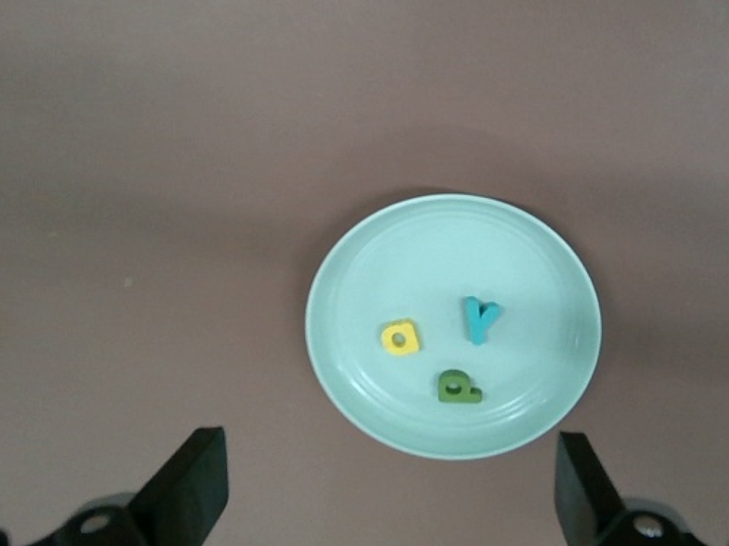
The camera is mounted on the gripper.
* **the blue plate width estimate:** 19.7 cm
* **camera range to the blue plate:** 38.0 cm
